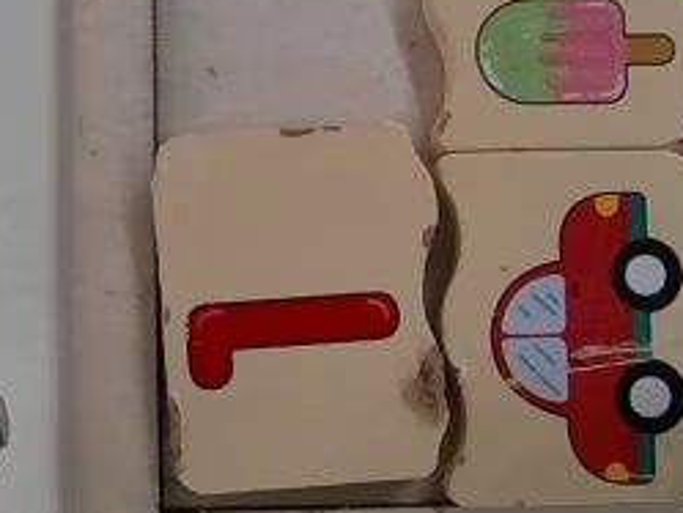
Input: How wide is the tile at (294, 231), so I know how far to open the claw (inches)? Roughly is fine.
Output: Approx. 1in.
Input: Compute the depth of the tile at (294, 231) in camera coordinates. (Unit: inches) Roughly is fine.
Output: Approx. 4in.
